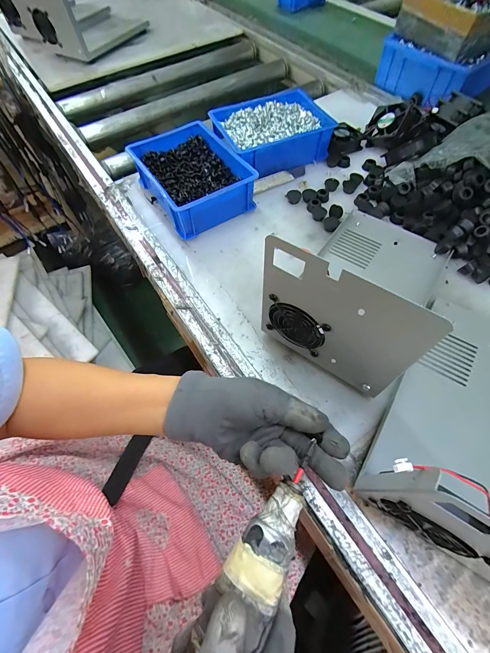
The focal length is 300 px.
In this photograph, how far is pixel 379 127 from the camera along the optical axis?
562mm

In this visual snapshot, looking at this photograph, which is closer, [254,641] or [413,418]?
[254,641]

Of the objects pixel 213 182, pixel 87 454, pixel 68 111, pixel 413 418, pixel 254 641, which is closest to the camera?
pixel 254 641

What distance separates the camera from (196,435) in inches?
10.36

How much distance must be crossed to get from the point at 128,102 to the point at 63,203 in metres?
0.523

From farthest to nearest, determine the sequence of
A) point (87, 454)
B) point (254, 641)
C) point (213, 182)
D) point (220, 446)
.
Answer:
point (213, 182) > point (87, 454) > point (220, 446) > point (254, 641)

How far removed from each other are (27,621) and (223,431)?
15.8 centimetres

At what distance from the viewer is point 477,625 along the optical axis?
25.8 cm

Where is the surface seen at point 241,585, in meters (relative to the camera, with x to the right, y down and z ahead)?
(-0.002, 0.173, 0.203)

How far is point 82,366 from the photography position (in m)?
0.308

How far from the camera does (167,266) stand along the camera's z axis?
0.462m

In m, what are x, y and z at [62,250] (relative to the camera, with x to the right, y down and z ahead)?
(-0.724, -0.300, 1.204)

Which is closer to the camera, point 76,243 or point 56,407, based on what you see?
point 56,407

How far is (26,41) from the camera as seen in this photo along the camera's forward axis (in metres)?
0.880

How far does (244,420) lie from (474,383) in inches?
10.85

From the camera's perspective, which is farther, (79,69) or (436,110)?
(79,69)

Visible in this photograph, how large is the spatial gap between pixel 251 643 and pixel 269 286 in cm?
26.5

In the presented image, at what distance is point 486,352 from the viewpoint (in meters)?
0.361

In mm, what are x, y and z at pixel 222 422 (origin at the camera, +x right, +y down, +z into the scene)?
(-19, 82, 259)

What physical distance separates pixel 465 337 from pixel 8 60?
127.0 centimetres

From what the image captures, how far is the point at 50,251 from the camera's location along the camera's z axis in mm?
1208

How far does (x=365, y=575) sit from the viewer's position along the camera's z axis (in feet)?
0.897

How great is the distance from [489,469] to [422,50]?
0.774m
